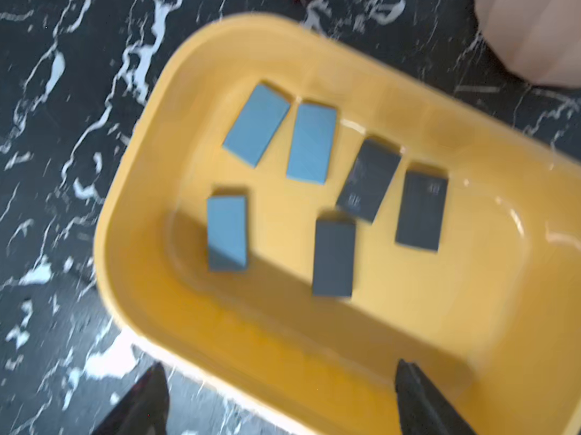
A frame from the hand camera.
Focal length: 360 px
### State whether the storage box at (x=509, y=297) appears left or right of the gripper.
Right.

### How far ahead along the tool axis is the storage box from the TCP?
0.108 m.

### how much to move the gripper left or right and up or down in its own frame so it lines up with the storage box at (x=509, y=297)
Right: 0.137 m; down: 0.075 m.

